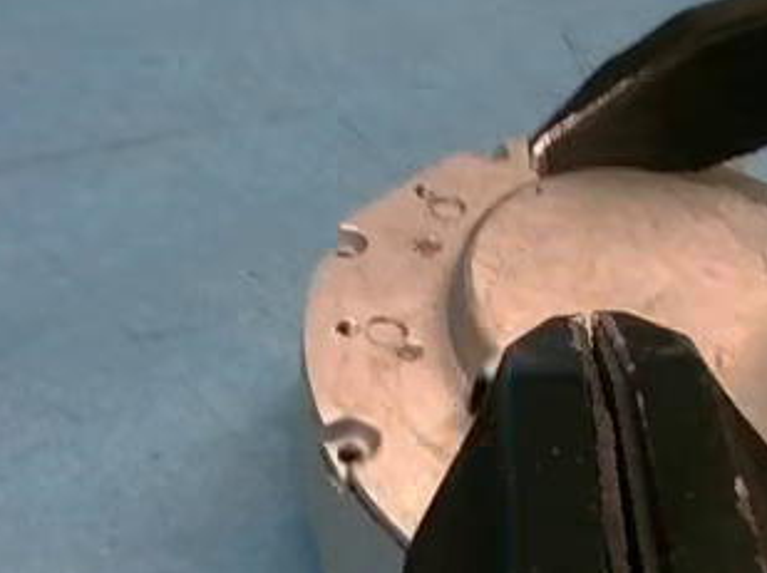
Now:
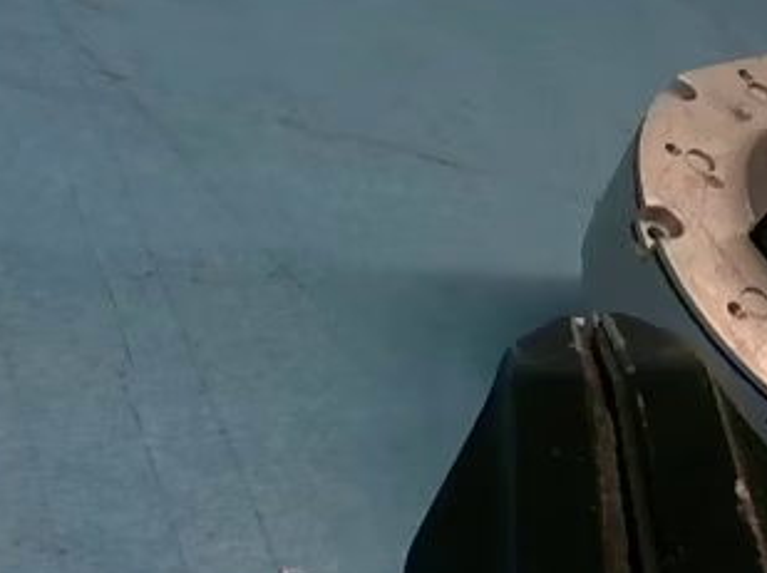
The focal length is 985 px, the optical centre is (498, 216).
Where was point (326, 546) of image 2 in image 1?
out of view
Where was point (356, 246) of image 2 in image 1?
[40, 286]
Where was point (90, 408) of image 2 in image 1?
out of view
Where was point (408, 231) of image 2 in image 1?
[102, 241]
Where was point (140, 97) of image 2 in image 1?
out of view
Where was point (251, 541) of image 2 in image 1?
out of view
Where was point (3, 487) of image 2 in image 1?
out of view
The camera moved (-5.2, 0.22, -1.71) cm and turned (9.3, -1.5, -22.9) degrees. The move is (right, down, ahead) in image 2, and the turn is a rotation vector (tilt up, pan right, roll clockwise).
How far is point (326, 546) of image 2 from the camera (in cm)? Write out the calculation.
In image 1: out of view, so can't triangulate
Depth ≈ 13.3 cm
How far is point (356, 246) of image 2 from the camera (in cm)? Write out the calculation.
In image 1: (40, 286)
Lens distortion: small
Corrected for the turn = (40, 286) rotated by (-9.3, 1.5, 22.9) degrees = (44, 263)
Shift in x = 44 − 356 = -312 px
Pixels from centre = 44 − 498 = -454 px
Depth = (focal length × move right − pixels from centre × move ahead) ÷ shift = (985 × (-5.2) − (-454) × (-1.71)) ÷ (-312) = (-5122 − 776.34) ÷ (-312) = -5898.34 ÷ (-312) = 18.9 cm
